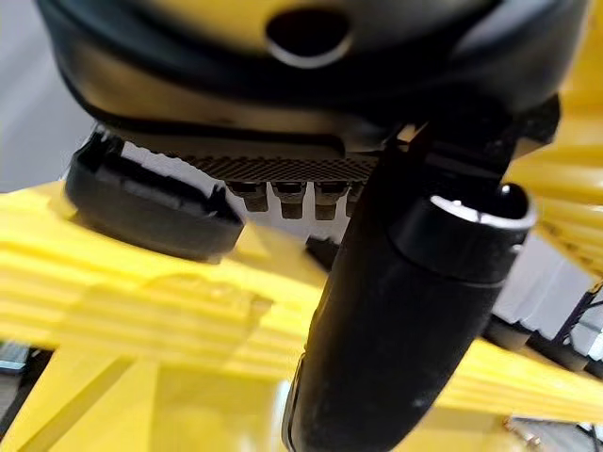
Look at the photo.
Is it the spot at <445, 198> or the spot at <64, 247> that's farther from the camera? spot at <64, 247>
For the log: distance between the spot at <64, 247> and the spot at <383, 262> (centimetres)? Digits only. 18.7
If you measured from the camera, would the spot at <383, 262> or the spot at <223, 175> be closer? spot at <383, 262>
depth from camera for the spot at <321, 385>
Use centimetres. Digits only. 8.3
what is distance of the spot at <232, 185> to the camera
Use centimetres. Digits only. 10.9
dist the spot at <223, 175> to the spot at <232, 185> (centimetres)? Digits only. 2.3
